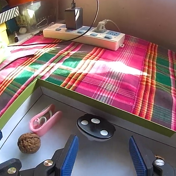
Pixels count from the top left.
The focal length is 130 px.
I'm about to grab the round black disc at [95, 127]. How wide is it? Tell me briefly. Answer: 4.5 centimetres or so.
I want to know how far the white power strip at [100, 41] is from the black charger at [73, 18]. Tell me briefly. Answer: Estimated: 11.1 centimetres.
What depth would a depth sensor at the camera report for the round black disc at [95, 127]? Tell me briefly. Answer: The round black disc at [95, 127] sits about 14.4 centimetres away.
